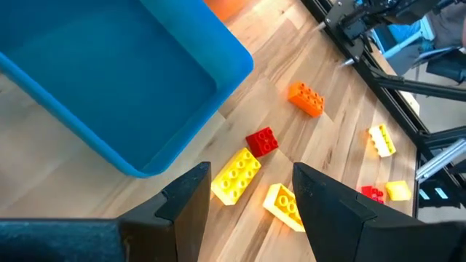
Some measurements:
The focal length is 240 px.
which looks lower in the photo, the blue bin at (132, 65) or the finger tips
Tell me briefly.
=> In the photo, the finger tips appear lower than the blue bin at (132, 65).
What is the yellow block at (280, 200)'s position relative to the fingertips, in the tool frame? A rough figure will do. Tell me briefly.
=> Roughly 2 inches to the right, 5 inches down and 6 inches forward.
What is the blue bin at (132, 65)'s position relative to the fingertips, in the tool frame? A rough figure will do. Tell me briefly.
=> Roughly 5 inches to the left, 1 inch up and 7 inches forward.
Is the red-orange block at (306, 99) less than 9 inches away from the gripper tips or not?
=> no
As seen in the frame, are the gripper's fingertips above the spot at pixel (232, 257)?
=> Yes.
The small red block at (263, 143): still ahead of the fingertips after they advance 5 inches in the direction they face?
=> yes
